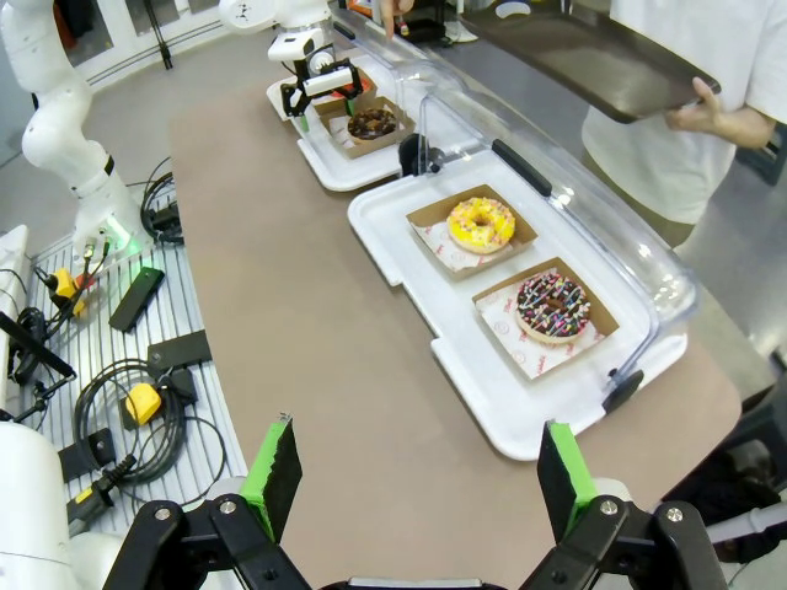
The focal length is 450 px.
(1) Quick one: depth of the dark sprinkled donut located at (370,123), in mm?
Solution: 779 mm
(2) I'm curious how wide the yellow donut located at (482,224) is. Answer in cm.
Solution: 9.2 cm
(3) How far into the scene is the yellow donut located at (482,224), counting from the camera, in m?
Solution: 0.622 m
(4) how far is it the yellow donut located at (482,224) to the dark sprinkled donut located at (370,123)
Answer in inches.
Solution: 12.6 in
